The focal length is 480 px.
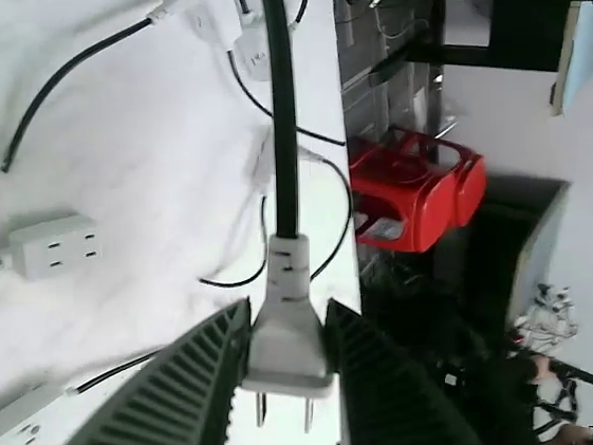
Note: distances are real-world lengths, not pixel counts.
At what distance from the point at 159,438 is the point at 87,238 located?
262 mm

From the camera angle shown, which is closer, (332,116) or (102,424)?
(102,424)

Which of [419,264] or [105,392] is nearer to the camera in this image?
[105,392]

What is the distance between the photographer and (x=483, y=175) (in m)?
2.205

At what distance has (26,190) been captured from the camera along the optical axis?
0.286m

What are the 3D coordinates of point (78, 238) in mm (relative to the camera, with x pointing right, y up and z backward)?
(-142, -10, -312)

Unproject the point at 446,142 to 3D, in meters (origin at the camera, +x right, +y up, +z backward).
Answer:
(0.706, 0.378, -2.261)

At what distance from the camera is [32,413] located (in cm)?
30.7

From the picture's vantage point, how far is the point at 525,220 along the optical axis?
2067mm

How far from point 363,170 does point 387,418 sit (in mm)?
1885

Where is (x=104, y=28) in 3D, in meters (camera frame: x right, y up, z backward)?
(-0.124, 0.125, -0.310)

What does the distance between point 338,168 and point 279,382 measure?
1.522 ft

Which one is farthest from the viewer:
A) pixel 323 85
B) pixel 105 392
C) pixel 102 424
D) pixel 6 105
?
pixel 323 85

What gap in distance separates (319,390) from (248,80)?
0.342 m

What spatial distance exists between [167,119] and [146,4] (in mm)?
78

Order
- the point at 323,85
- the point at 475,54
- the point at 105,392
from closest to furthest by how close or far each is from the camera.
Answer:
the point at 105,392 → the point at 323,85 → the point at 475,54

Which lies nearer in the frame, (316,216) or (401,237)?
(316,216)

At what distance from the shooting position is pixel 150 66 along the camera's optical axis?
0.341 m

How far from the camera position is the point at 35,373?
306mm

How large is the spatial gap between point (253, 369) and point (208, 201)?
29.7cm

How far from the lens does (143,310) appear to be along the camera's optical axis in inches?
14.47

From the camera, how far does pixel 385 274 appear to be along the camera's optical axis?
8.256ft

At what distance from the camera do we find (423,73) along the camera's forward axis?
2390 mm
